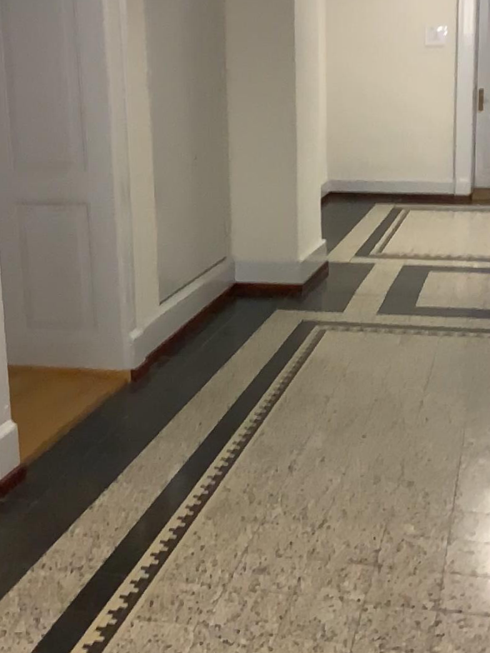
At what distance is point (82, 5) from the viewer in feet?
14.0

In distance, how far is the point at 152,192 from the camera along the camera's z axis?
489 centimetres

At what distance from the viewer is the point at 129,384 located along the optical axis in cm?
457

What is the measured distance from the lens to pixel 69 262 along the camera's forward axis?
181 inches

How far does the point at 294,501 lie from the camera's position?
3409 millimetres

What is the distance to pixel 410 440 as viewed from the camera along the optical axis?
12.7 feet

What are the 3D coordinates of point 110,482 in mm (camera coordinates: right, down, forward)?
(-468, 546, 3579)

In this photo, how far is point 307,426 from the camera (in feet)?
13.3

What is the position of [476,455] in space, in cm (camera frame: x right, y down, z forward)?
(87, 48, 373)

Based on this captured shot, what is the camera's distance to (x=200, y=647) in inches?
103

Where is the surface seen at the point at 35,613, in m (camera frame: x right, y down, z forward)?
(-0.56, 0.77, 2.78)

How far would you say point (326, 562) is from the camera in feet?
9.87
